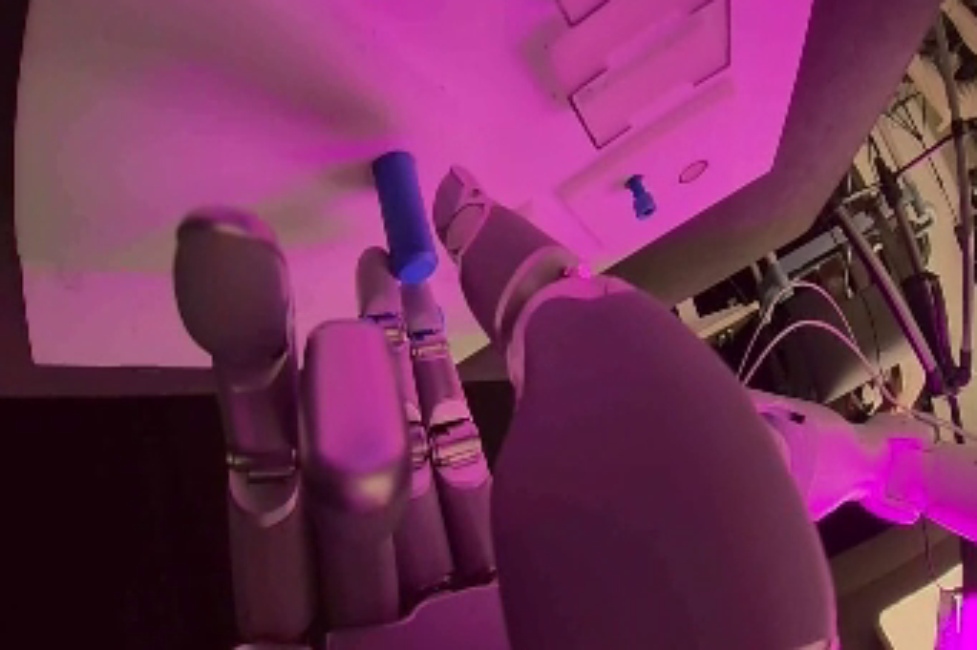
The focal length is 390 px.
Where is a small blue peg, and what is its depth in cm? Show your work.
Location: (405, 213)
Opposite edges: (391, 151), (417, 283)
Span in the image = √((417 − 391)² + (283 − 151)²) = 135 px
Physical span ≈ 4.2 cm
Distance from the camera = focal length × physical span / span in the image = 390 × 4.2 / 135 = 12.1 cm
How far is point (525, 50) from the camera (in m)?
0.12
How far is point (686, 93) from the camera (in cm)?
16.6
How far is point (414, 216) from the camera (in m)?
0.12
